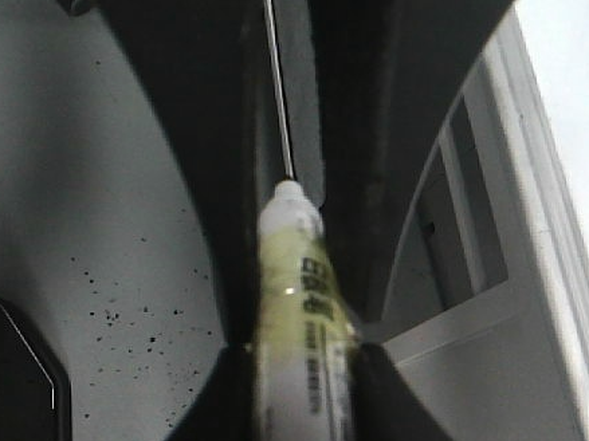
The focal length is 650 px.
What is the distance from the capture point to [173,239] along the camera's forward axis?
3.806 ft

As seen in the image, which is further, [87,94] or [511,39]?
[87,94]

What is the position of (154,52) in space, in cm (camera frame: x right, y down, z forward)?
(-1.8, -2.2, 8.6)

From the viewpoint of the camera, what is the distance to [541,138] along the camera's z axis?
0.278 m

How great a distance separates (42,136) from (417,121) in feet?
3.877

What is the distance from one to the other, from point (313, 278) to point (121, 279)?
41.17 inches

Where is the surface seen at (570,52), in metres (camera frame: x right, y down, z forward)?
(0.119, -0.072, 0.283)

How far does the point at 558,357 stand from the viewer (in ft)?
0.832

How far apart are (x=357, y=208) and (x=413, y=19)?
1.33 inches

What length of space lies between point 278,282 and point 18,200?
1113mm

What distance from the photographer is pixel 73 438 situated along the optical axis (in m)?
1.000

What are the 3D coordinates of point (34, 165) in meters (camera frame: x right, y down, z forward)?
(-0.451, -0.095, 1.157)

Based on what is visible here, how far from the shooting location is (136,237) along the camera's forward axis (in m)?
1.149

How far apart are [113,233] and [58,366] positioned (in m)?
0.246

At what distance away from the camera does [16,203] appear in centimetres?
112.6

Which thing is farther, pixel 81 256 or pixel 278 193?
pixel 81 256

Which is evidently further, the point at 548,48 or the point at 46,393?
the point at 46,393

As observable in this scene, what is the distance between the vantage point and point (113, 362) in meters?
1.060

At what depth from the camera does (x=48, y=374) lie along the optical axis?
3.087 feet

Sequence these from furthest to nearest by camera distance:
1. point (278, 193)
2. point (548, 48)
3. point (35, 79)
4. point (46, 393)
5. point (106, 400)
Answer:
point (35, 79), point (106, 400), point (46, 393), point (548, 48), point (278, 193)

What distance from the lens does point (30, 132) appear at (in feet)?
3.860

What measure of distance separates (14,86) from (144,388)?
589mm

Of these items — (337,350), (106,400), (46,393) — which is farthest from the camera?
(106,400)
